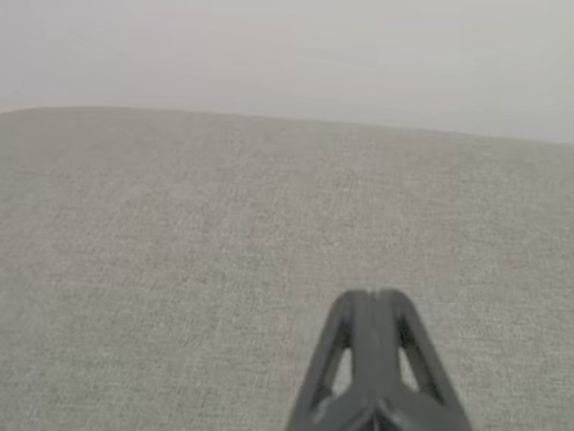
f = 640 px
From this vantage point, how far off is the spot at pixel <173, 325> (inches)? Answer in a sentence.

The spot at pixel <173, 325> has a depth from the camera of 11.8 in.

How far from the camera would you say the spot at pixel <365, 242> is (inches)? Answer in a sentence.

The distance between the lens and the spot at pixel <365, 242> is 13.7 in.

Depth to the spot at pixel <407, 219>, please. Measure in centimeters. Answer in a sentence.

The spot at pixel <407, 219> has a depth from the camera of 36.8 cm.

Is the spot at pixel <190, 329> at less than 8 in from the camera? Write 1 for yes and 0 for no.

0

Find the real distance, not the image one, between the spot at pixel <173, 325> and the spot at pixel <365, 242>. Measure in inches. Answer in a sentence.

The actual distance between the spot at pixel <173, 325> and the spot at pixel <365, 242> is close to 4.4 in.

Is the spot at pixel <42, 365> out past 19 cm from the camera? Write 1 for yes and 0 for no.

1

